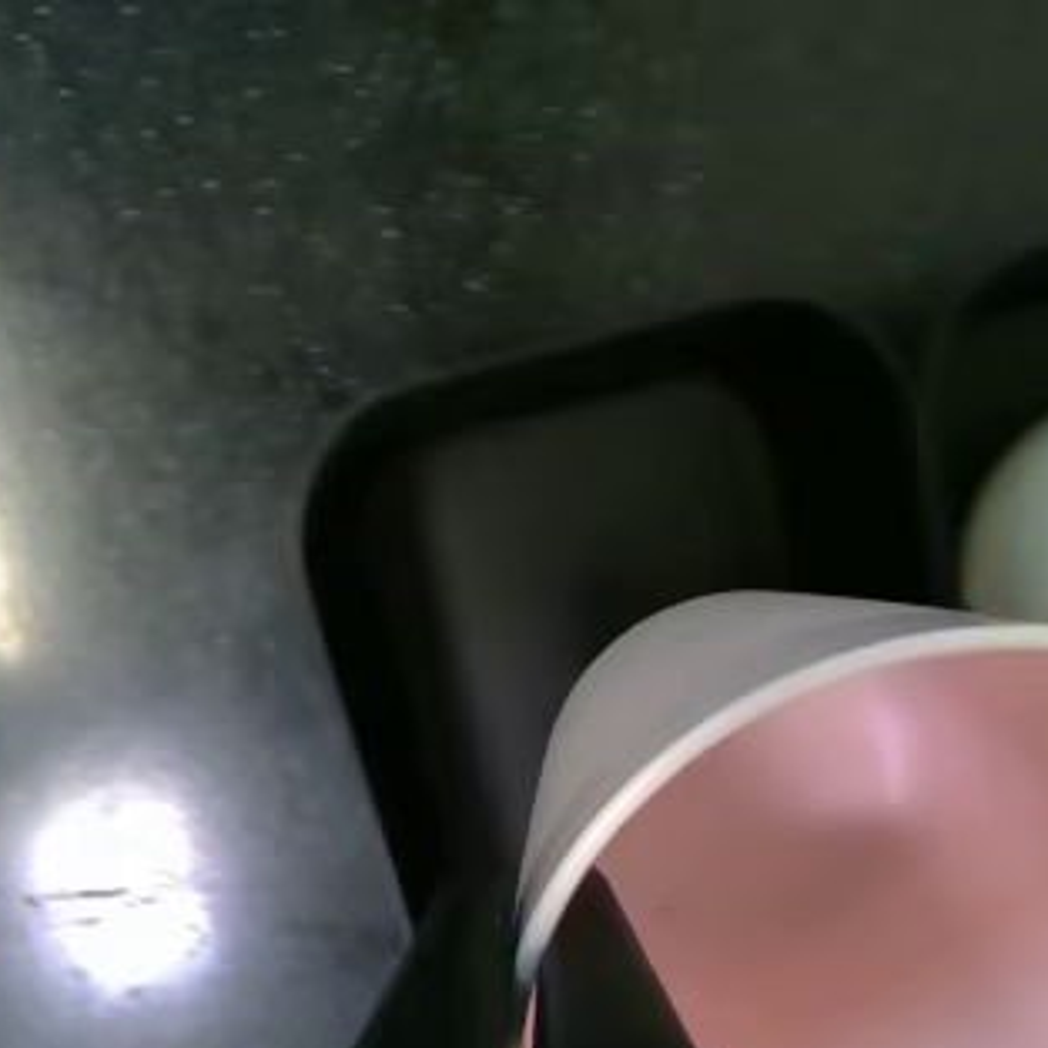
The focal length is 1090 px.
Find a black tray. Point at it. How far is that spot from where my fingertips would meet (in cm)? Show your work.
Where the fingertips would meet: pixel (467, 1006), depth ≈ 9.6 cm
Black tray: pixel (664, 467), depth ≈ 19.7 cm
Forward = object depth - fingertip depth = 19.7 - 9.6 = 10.1 cm
Right of the fingertips ≈ 3.6 cm
Down from the fingertips ≈ -6.1 cm
Distance = √(forward² + right² + down²) = √(10.1² + 3.6² + (-6.1)²) = 12.3 cm
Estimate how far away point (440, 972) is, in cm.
8.3
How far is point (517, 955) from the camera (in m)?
0.078
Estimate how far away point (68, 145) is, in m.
0.176
